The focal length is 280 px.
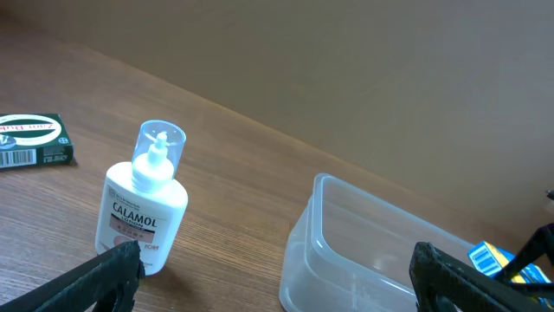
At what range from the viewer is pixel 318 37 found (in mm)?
529

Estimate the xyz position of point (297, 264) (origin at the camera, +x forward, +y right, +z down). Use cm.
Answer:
(25.8, 1.8, 10.0)

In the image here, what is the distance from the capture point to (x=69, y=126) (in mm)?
351

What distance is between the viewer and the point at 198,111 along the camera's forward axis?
53.7cm

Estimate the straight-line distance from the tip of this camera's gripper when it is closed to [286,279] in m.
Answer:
0.212

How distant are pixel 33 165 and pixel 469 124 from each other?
0.743 m

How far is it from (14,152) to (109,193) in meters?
0.148

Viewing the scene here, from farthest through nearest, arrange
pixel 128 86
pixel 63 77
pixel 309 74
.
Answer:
pixel 309 74 → pixel 128 86 → pixel 63 77

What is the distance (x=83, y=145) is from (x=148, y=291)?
20.7 cm

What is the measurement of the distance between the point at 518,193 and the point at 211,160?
0.756 m

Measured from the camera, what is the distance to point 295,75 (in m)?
0.566

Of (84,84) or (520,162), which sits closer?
(84,84)

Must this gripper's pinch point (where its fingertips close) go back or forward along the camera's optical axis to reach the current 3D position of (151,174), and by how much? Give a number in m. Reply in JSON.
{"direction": "forward", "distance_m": 0.094}

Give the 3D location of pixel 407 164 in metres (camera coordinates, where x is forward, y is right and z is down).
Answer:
(0.662, 0.305, 0.018)

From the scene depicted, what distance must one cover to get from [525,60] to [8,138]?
798 millimetres

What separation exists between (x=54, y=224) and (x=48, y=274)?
4.9 cm

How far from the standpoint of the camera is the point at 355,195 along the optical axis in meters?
0.336

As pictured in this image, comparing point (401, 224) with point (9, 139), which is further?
point (401, 224)

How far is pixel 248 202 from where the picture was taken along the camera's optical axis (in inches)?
15.17

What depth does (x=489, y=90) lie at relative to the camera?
0.566 meters

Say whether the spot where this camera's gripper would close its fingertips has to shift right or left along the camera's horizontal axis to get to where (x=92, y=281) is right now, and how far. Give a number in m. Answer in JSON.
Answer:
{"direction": "left", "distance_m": 0.047}

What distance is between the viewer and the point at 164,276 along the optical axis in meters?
0.252

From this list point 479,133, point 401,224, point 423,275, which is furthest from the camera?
point 479,133

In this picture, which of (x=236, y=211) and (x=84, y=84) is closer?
(x=236, y=211)

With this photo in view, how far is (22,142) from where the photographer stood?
10.61 inches

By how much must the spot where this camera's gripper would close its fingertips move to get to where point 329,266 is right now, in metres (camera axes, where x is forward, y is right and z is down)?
(0.129, 0.042, 0.054)

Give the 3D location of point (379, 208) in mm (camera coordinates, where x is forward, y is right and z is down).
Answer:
(343, 124, 63)
